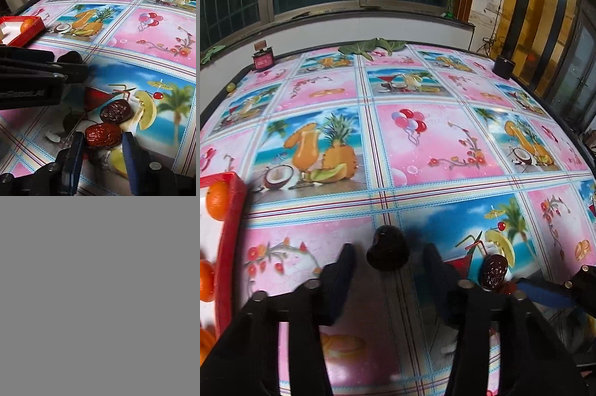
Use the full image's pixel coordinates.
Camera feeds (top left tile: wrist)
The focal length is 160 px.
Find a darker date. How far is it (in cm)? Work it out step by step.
Pixel: (115, 111)
Edges: (101, 119), (130, 106)
Size in pixels = √((130 − 101)² + (119 − 106)²) = 32 px
Physical size ≈ 2.8 cm
Depth = focal length × physical size / size in pixels = 160 × 2.8 / 32 = 14.0 cm
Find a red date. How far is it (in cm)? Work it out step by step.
Pixel: (103, 138)
Edges: (103, 122), (103, 148)
Size in pixels = 148 − 122 = 26 px
Physical size ≈ 2.1 cm
Depth = focal length × physical size / size in pixels = 160 × 2.1 / 26 = 12.9 cm
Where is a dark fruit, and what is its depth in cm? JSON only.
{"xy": [70, 56], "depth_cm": 17.4}
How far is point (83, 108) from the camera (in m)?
0.157
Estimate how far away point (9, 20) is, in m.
0.322
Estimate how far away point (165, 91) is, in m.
0.152
